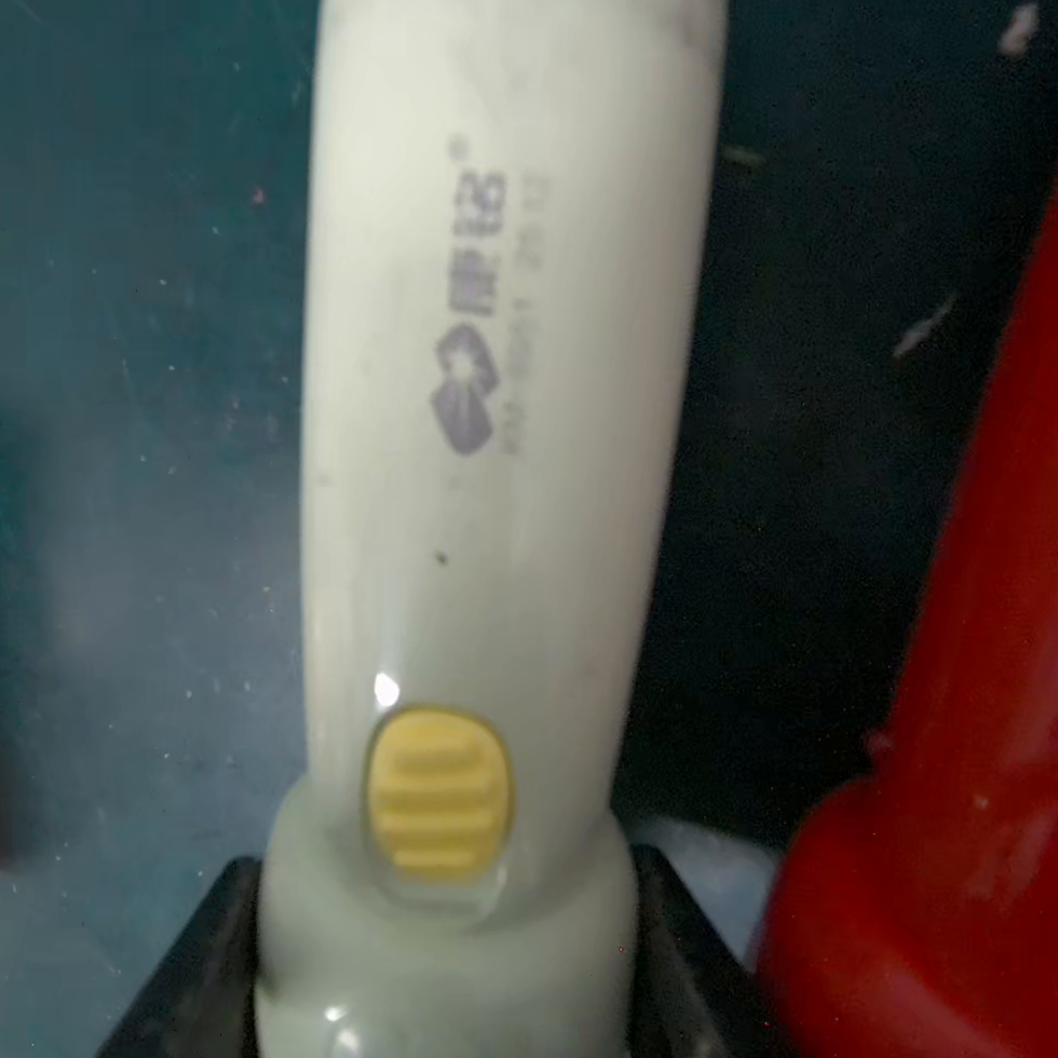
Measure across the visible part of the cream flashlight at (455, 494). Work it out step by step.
Actual size ≈ 3.3 cm
Edge pixels: (299, 484), (665, 509)
Size in pixels = √((665 - 299)² + (509 - 484)²) = 367 px
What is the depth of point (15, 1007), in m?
0.227
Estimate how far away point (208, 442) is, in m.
0.132
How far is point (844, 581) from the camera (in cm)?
9.0
